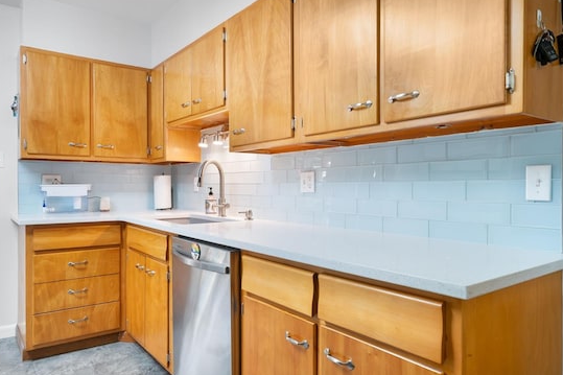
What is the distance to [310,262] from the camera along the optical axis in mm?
1201

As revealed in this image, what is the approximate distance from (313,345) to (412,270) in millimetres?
454

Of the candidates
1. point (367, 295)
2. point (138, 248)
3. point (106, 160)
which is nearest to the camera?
point (367, 295)

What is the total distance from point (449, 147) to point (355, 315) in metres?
0.78

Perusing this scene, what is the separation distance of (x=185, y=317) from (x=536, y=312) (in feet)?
4.75

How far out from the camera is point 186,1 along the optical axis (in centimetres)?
279

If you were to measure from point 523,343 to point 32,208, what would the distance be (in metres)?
3.13

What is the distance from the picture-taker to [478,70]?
115 cm

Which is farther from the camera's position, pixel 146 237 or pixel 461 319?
pixel 146 237

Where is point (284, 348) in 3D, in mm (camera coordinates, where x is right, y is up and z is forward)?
(10, -559, 1361)

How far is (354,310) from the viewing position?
1101mm

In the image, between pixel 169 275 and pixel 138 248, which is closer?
pixel 169 275

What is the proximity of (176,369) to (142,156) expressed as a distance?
1.73m

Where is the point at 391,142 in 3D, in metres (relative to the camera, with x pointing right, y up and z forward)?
(0.47, 0.19, 1.72)

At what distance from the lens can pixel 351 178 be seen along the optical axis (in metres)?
1.89

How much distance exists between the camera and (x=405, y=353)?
986mm

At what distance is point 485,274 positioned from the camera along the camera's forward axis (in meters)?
0.94

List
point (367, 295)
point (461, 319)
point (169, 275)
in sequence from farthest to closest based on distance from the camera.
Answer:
1. point (169, 275)
2. point (367, 295)
3. point (461, 319)

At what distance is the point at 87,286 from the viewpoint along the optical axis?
2565mm

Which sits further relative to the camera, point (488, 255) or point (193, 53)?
point (193, 53)

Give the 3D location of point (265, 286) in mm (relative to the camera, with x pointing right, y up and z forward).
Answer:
(-58, -365, 1439)

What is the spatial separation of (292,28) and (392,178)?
2.66 feet

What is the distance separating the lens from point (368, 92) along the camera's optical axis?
145 cm
